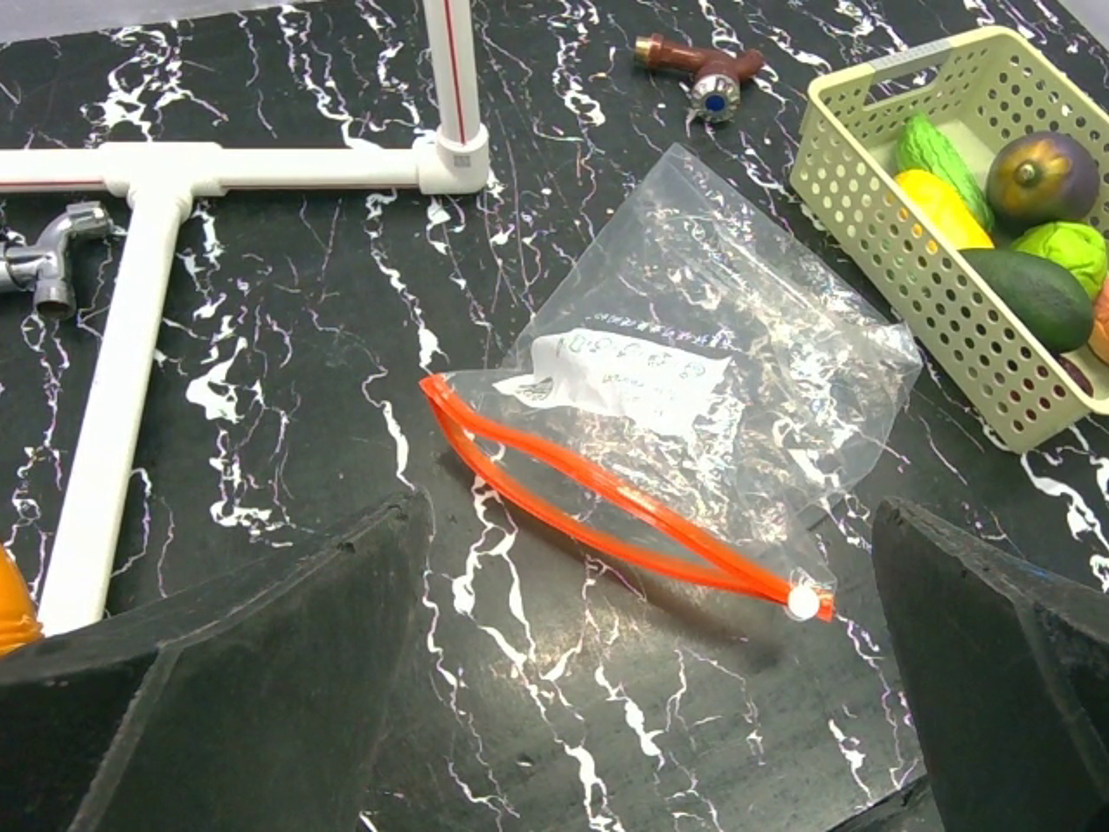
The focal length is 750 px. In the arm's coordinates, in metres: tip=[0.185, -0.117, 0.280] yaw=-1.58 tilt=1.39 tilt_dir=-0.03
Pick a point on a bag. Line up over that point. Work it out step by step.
Bag: pixel (680, 415)
Spot straight below the gripper: (576, 711)
Gap right in the picture: about 0.038 m
Gap up in the picture: about 0.121 m
Picture right, in the arm's axes = (cos(yaw), sin(yaw)) = (cos(-1.58), sin(-1.58)) = (-0.009, -1.000)
Picture up, in the arm's axes = (-sin(yaw), cos(yaw)) = (1.000, -0.009)
Move = gap right * picture right + gap up * picture up = 0.038 * (-0.009, -1.000) + 0.121 * (1.000, -0.009) = (0.121, -0.039) m
Goal = tip + move = (0.185, -0.117) + (0.121, -0.039) = (0.306, -0.156) m
Distance to move = sqrt(0.121^2 + (-0.039)^2) = 0.127 m
Lined up already (within 0.02 m)? 0.127 >= 0.02, so no
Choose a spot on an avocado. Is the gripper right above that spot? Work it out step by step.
Avocado: pixel (1037, 286)
Spot straight below the gripper: (576, 711)
Gap right in the picture: about 0.258 m
Gap up in the picture: about 0.233 m
Picture right, in the arm's axes = (cos(yaw), sin(yaw)) = (cos(-1.58), sin(-1.58)) = (-0.009, -1.000)
Picture up, in the arm's axes = (-sin(yaw), cos(yaw)) = (1.000, -0.009)
Move = gap right * picture right + gap up * picture up = 0.258 * (-0.009, -1.000) + 0.233 * (1.000, -0.009) = (0.231, -0.260) m
Goal = tip + move = (0.185, -0.117) + (0.231, -0.260) = (0.416, -0.377) m
Distance to move = sqrt(0.231^2 + (-0.260)^2) = 0.348 m
Lined up (within 0.02 m)? 0.348 >= 0.02, so no
